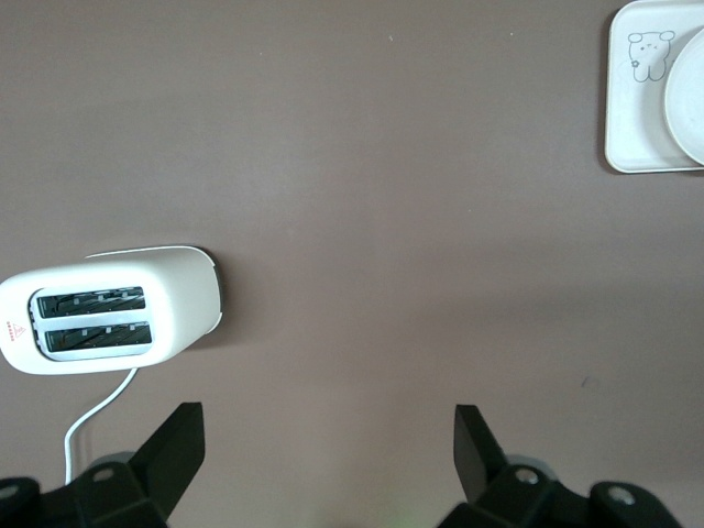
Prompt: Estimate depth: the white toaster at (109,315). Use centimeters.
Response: about 49.6 centimeters

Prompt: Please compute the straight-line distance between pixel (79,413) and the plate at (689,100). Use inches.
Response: about 39.9 inches

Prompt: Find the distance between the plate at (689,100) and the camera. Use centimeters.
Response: about 57.8 centimeters

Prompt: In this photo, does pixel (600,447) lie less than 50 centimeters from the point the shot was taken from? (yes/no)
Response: no

